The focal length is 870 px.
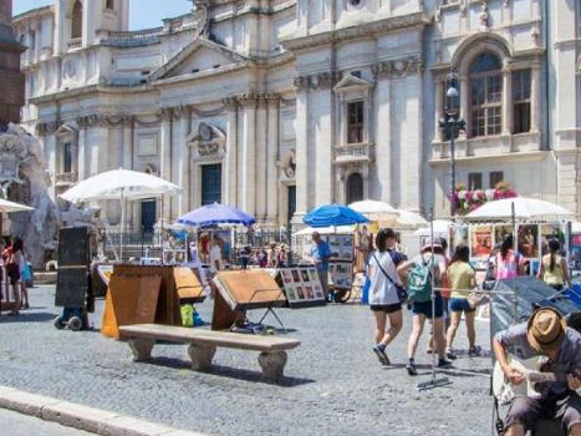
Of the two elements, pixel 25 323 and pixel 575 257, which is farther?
pixel 575 257

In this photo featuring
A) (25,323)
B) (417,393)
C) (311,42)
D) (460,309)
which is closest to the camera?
(417,393)

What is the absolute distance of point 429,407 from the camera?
8.01 metres

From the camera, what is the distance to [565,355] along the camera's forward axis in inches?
214

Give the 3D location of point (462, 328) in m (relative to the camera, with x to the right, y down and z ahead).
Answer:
(2.87, 1.83, 14.74)

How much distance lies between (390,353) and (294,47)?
30737 mm

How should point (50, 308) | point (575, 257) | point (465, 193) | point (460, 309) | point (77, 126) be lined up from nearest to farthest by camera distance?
point (460, 309) < point (50, 308) < point (575, 257) < point (465, 193) < point (77, 126)

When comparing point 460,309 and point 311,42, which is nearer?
point 460,309

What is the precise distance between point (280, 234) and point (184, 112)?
40.1 ft

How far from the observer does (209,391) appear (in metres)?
8.88

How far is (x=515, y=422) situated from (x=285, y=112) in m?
40.8

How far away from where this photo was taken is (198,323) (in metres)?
15.2

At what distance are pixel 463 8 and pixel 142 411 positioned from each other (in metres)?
30.2

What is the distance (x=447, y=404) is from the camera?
8169 mm

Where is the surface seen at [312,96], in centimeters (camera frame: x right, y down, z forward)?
(103, -566, 4036)

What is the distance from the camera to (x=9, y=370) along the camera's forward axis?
1024 cm

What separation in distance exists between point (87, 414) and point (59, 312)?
427 inches

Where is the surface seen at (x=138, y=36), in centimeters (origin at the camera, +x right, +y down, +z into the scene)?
(-939, -1123, 5355)

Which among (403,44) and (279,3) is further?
(279,3)

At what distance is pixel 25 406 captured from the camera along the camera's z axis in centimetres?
801

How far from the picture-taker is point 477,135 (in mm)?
34707

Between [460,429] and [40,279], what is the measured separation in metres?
20.2

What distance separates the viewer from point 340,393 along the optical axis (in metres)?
8.79
